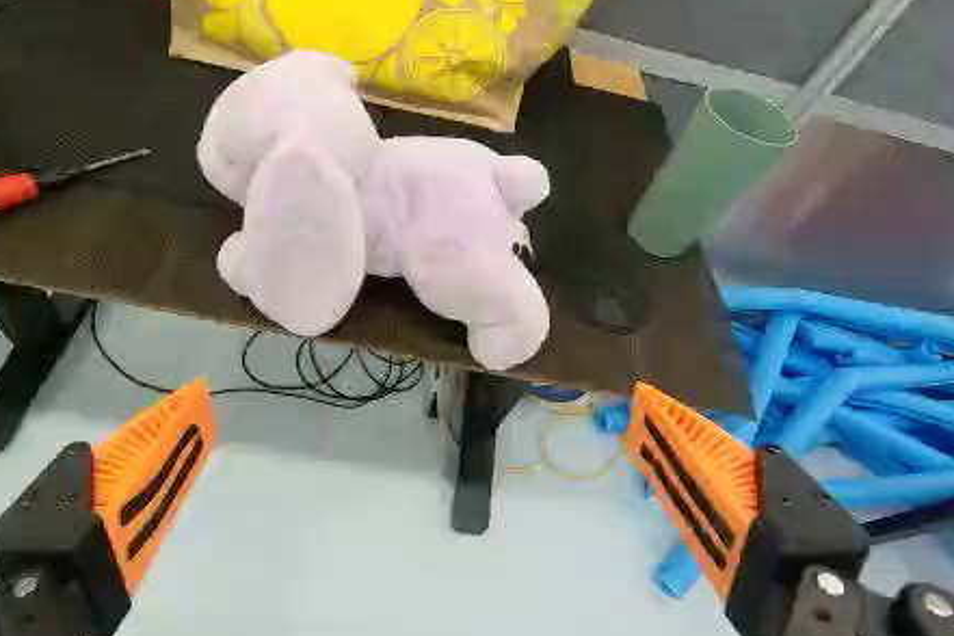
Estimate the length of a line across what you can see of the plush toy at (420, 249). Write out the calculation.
Physical span ≈ 28.3 cm
Opposite edges: (202, 137), (548, 315)
Apparent span = √((548 - 202)² + (315 - 137)²) = 389 px
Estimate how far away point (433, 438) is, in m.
1.03
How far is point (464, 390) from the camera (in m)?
1.09
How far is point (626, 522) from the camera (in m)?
1.01
